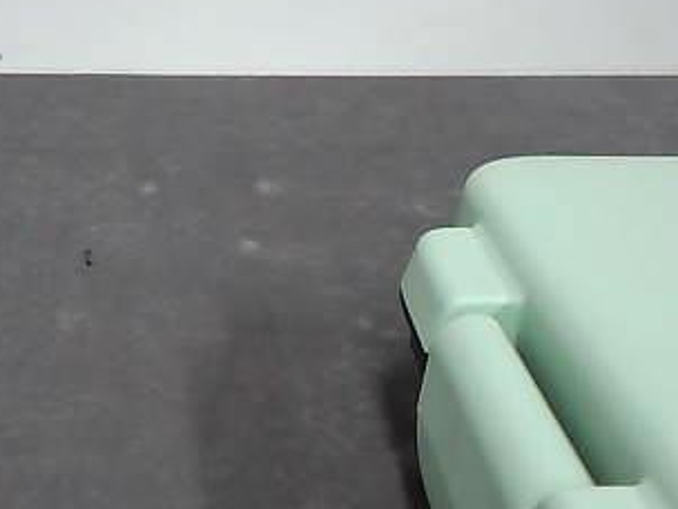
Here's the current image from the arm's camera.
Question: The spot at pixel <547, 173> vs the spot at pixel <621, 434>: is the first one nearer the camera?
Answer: No.

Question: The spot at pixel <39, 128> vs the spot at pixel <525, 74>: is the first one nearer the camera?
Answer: Yes.

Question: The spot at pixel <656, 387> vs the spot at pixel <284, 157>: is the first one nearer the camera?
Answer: Yes.

